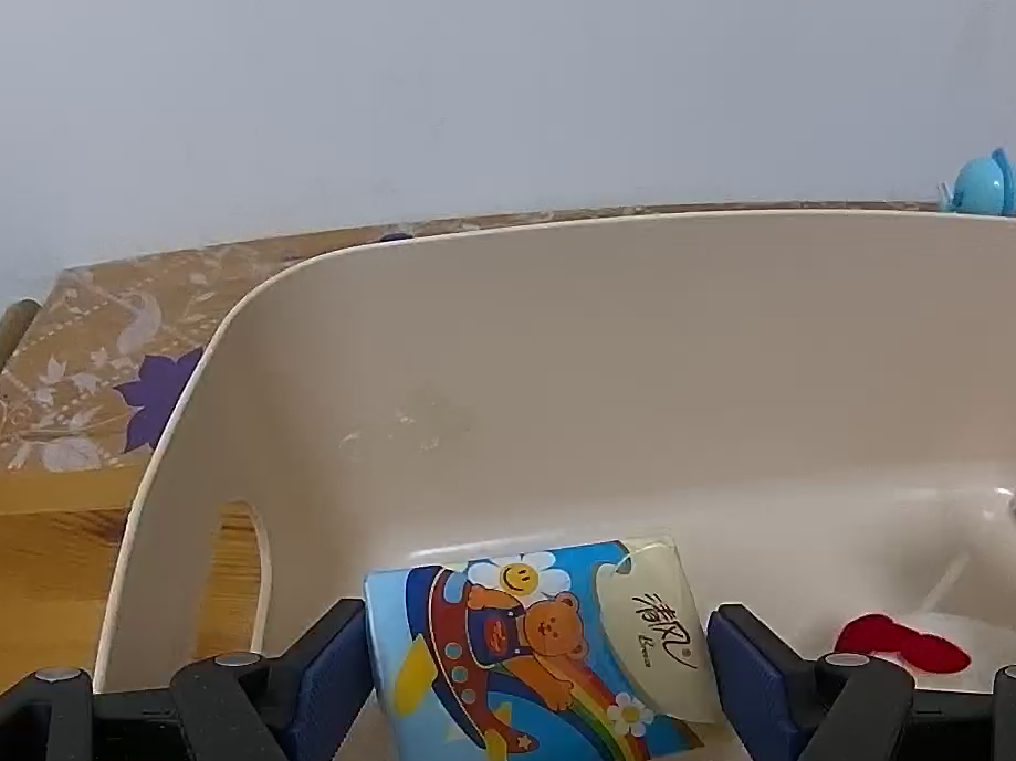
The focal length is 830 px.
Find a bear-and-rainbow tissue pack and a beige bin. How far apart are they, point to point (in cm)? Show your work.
Bear-and-rainbow tissue pack: at (550, 674), depth ≈ 13.7 cm
Beige bin: at (826, 400), depth ≈ 27.7 cm
Gap in the image plane ≈ 11.0 cm
Depth gap = 27.7 − 13.7 = 14.0 cm
Total distance = √(gap in the image plane² + depth gap²) = √(11.0² + 14.0²) = 17.8 cm
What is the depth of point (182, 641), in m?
0.151
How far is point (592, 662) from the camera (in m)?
0.139
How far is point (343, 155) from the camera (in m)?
0.461
